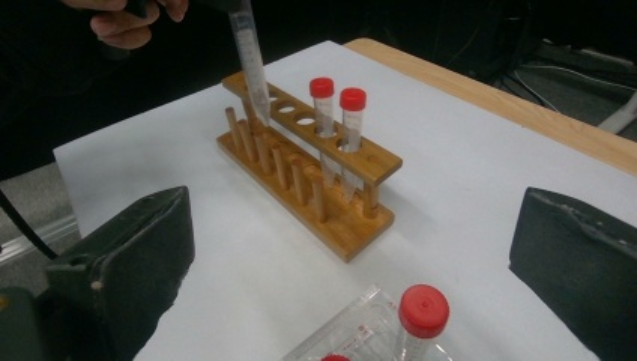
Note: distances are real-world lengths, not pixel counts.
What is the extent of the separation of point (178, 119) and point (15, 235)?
1.183m

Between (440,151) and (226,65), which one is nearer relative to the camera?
(440,151)

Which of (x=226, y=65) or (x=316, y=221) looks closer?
(x=316, y=221)

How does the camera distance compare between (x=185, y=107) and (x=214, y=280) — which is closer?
(x=214, y=280)

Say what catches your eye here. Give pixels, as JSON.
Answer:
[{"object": "clear tray", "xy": [353, 334]}]

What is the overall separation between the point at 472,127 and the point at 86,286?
0.456 metres

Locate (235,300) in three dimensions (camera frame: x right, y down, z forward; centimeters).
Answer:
(-7.2, 10.4, 28.2)

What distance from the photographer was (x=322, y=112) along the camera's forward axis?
28.8 cm

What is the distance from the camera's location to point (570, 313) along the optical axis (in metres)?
0.070

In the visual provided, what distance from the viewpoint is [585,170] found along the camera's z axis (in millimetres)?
362

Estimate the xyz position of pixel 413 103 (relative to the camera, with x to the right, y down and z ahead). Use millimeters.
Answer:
(141, -113, 479)

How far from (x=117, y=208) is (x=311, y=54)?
0.422 metres

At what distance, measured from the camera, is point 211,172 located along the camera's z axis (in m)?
0.401

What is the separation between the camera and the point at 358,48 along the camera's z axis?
66.0 cm

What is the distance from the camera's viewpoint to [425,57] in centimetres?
161.6

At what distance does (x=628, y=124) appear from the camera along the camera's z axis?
133.4cm

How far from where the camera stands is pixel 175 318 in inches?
10.74

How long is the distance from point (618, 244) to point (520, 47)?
5.838 feet
